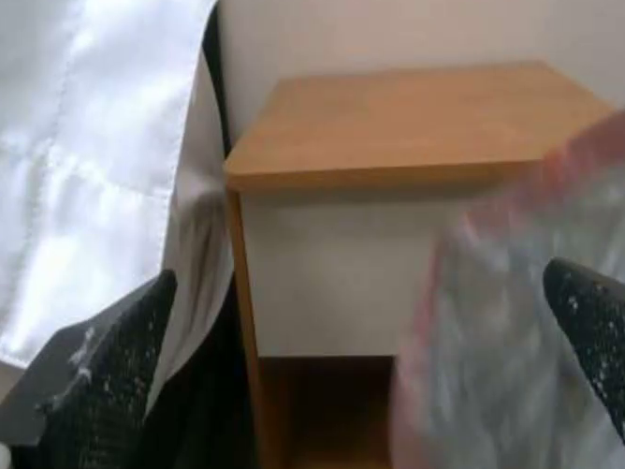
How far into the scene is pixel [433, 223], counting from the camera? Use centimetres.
Estimated at 43.1 cm.

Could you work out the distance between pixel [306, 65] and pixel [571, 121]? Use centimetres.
~39.6 cm

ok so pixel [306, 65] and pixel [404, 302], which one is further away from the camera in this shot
Looks like pixel [306, 65].

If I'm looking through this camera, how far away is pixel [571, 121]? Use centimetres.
Its depth is about 45.5 cm.

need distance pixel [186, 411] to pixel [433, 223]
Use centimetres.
Straight line: 36.5 cm.

